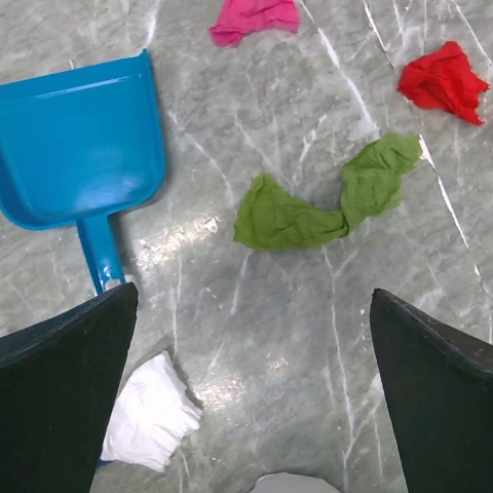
Operator: how much do we shift the wrist sideways to center the fingers on the blue dustpan at column 72, row 141
In centimeters, please.
Robot: Left by 13.9 centimeters.
Operator: Left or right of the claw is the blue handle at column 98, row 241?
Robot: Left.
Operator: How far must the end effector move forward until its tips are level with the blue handle at column 98, row 241? In centimeters, please.
Robot: 9.7 centimeters.
